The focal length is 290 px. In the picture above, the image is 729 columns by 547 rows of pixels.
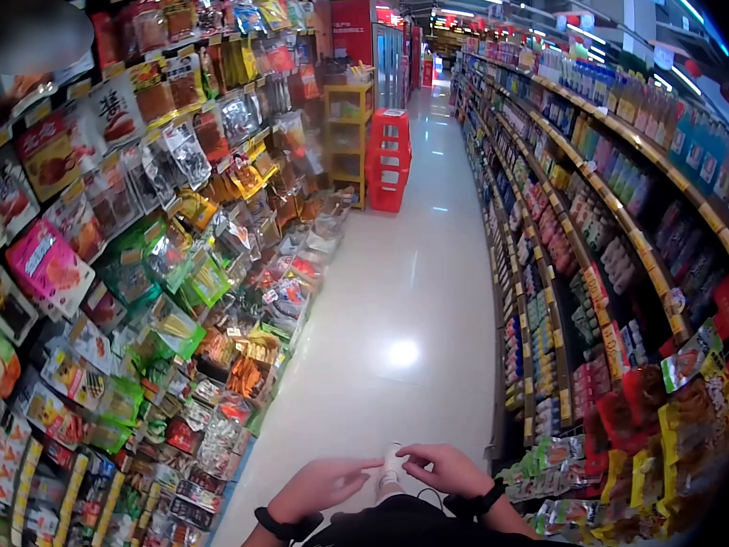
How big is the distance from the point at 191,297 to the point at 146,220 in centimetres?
47.1

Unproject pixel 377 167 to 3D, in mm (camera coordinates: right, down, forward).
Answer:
(138, -1040, 2738)

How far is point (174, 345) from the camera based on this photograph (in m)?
1.047

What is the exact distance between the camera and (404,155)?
253.8 centimetres

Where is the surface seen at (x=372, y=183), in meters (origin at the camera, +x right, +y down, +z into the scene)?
(0.086, -0.884, 2.789)

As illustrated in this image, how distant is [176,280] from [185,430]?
0.880 metres

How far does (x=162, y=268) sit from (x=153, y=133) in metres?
0.516

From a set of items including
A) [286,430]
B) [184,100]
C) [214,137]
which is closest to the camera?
[184,100]

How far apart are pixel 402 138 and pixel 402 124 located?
136 millimetres

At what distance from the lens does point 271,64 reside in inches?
56.29

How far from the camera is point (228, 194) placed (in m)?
1.390

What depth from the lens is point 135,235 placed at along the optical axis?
89.5 cm

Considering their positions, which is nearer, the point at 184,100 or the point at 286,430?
the point at 184,100

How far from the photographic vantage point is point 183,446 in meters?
1.109

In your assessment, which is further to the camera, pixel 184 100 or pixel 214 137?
pixel 214 137

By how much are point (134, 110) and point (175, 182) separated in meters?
0.390

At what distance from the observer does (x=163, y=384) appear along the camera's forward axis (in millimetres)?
978

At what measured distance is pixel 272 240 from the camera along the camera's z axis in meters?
2.007

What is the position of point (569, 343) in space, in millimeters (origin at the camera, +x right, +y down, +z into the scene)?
(915, 309, 1025)

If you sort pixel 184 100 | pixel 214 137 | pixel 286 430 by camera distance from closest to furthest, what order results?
pixel 184 100
pixel 214 137
pixel 286 430

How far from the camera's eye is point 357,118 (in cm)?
237.4

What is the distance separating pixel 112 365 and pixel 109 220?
54.7 cm
